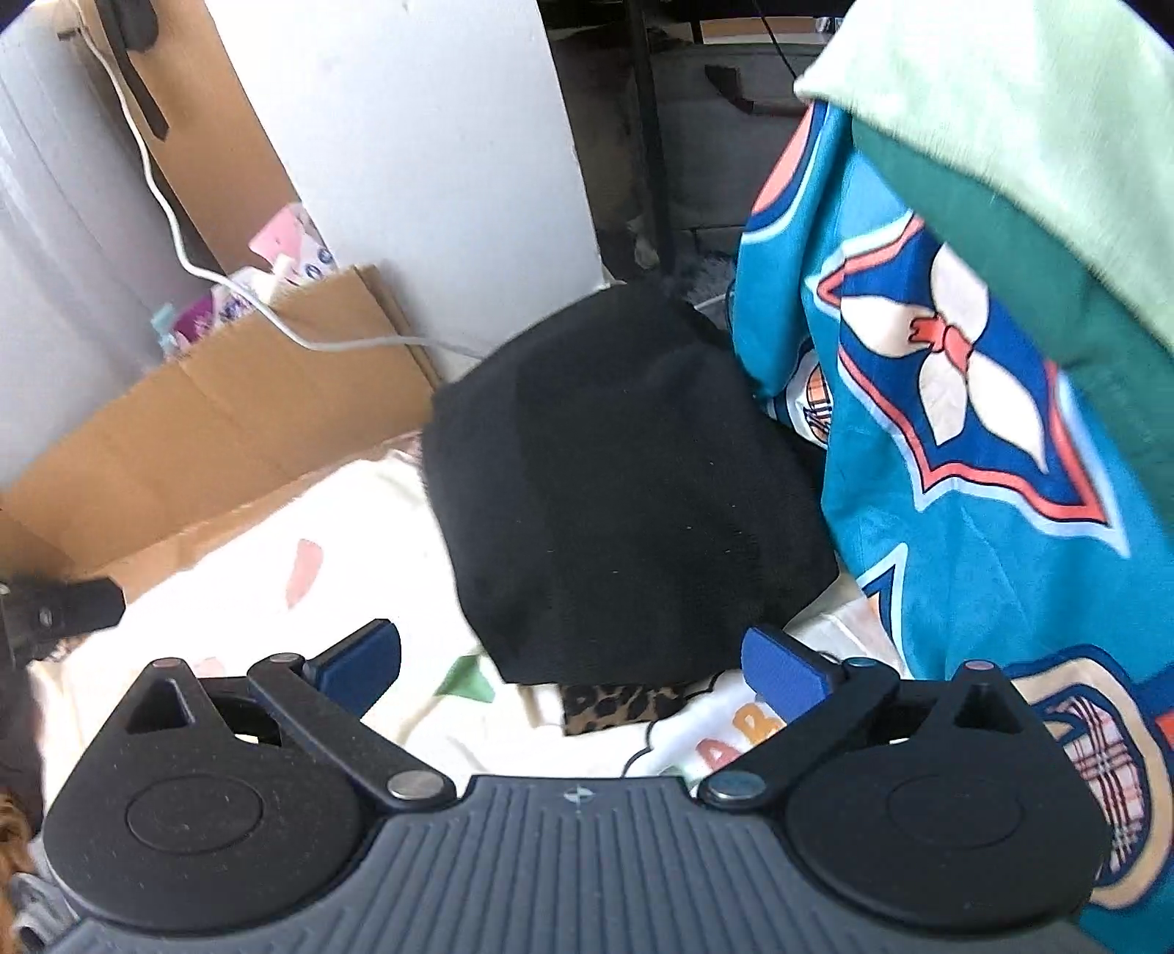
will need to grip the black garment at 625,514, how wide is it
(A) 280 millimetres (B) 516 millimetres (C) 951 millimetres
(A)
